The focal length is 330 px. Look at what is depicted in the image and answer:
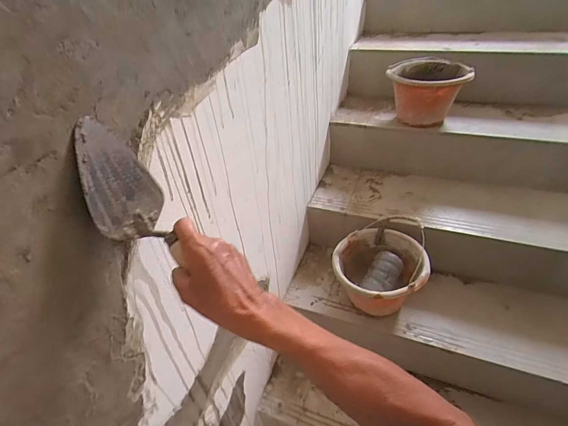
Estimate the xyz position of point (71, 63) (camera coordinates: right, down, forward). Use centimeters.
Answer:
(-19.6, -13.8, 30.4)

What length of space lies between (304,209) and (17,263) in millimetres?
825

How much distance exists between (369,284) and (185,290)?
69.4 cm

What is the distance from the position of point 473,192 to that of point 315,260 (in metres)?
0.56

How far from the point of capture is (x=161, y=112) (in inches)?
16.52

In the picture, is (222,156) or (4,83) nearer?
(4,83)

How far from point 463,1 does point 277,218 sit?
104.8 cm

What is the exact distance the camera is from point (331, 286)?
1.05m

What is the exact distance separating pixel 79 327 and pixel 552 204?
103.7 centimetres

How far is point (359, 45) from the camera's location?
124.0cm

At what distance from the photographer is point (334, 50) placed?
105.2 cm

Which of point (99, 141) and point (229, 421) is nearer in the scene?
point (99, 141)

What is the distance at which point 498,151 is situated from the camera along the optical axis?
3.076ft

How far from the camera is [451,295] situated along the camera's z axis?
3.339 ft

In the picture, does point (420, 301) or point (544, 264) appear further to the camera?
point (420, 301)

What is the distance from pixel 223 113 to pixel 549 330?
3.503ft

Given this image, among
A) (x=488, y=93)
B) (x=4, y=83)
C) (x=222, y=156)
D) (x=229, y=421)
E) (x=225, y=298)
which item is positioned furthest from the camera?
(x=488, y=93)

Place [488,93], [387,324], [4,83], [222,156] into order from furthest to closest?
[488,93] → [387,324] → [222,156] → [4,83]

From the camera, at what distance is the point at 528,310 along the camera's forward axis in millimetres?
982

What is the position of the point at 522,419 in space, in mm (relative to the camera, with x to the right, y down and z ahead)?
(646, 559, 893)

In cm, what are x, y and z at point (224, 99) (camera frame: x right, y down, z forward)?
(-9.8, -18.7, 54.3)

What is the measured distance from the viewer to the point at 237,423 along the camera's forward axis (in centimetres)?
83.1

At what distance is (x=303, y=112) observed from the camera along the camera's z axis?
2.981 ft
